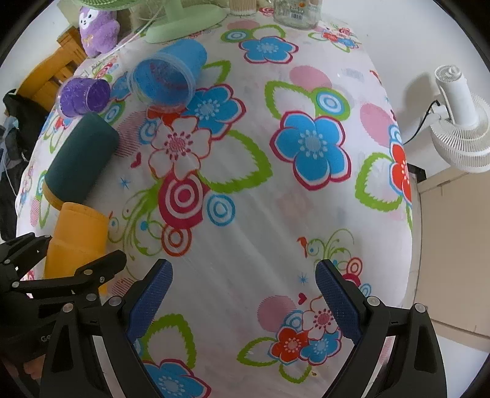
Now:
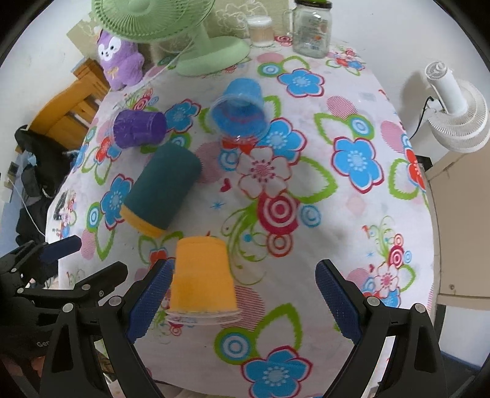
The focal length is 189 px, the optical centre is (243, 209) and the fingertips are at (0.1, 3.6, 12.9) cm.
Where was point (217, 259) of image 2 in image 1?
[92, 236]
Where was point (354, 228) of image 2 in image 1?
[284, 238]
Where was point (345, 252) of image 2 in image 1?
[262, 270]
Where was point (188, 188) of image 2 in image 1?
[106, 160]
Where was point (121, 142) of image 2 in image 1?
[66, 111]
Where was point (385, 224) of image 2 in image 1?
[337, 240]
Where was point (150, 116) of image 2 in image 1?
[89, 84]
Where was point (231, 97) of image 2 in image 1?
[152, 57]
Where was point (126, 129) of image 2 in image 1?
[69, 98]
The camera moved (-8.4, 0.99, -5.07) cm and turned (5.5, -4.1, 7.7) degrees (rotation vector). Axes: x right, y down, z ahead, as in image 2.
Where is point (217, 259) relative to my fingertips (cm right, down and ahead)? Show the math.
Same point in image 1: (92, 236)
Lens distortion: too large to triangulate
Estimated depth ≈ 17.4 cm
Right of the camera = (x − centre x) × depth / focal length = (217 − 243) × 17.4 / 189 = -2.4 cm
Down from the camera = (y − centre y) × depth / focal length = (259 − 209) × 17.4 / 189 = 4.6 cm
From the fingertips = (right, down, depth) − fingertips = (-2.4, 4.6, 17.4) − (0.1, 3.6, 12.9) = (-2.5, 1.0, 4.5) cm
Is that point where the fingertips would close? no
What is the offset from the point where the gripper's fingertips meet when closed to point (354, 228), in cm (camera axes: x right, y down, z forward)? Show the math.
Same point in image 1: (284, 238)
Lens distortion: too large to triangulate
Estimated depth ≈ 19.6 cm
Right of the camera ≈ 13.1 cm
Down from the camera ≈ 2.3 cm
From the fingertips = (right, down, depth) − fingertips = (13.1, 2.3, 19.6) − (0.1, 3.6, 12.9) = (13.0, -1.3, 6.7) cm
Is that point where the fingertips would close? no
